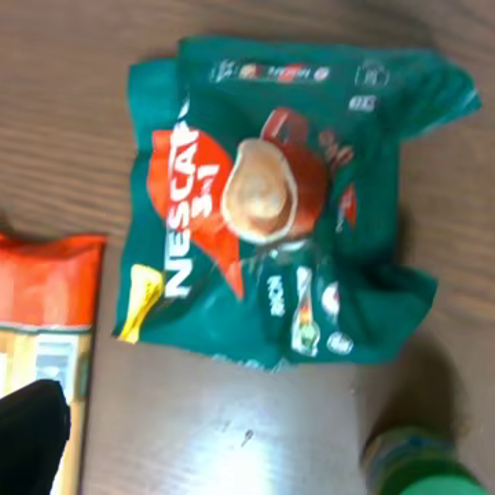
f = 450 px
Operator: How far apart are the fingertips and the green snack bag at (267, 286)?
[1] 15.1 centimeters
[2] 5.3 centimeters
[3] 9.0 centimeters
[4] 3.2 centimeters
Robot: 1
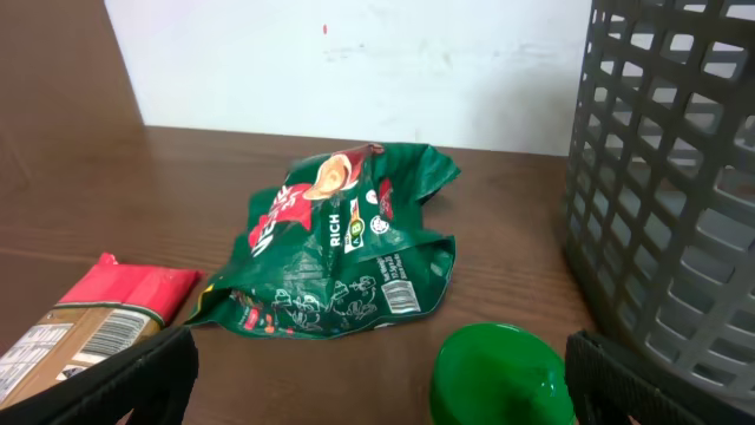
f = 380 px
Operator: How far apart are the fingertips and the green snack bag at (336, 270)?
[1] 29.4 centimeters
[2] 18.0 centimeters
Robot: 2
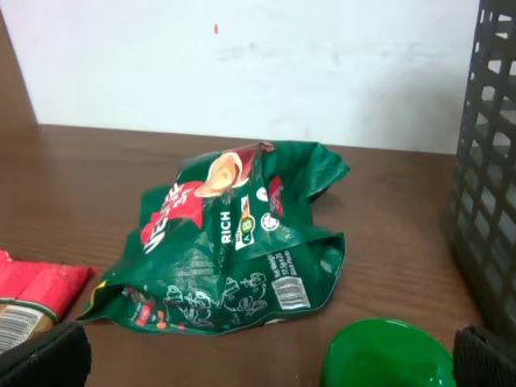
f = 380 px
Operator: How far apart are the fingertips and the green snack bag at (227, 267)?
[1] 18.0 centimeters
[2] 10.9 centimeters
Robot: 1
